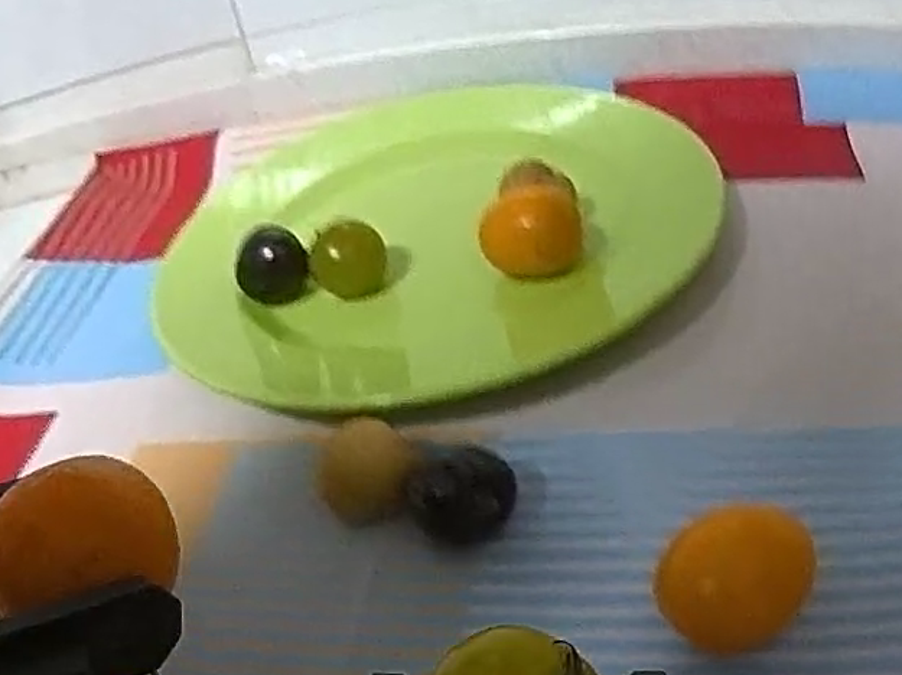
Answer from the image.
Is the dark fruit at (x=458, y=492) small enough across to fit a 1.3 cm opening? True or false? False
